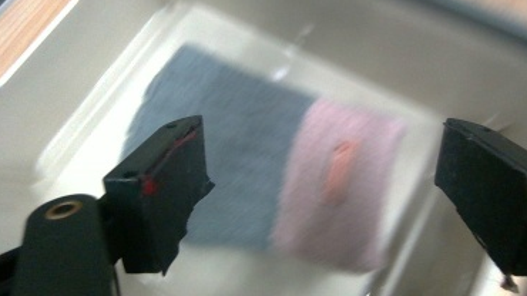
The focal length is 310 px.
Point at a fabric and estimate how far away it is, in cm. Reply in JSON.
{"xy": [328, 226], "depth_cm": 14.3}
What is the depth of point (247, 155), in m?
0.17
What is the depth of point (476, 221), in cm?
7.9
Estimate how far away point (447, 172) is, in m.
0.09
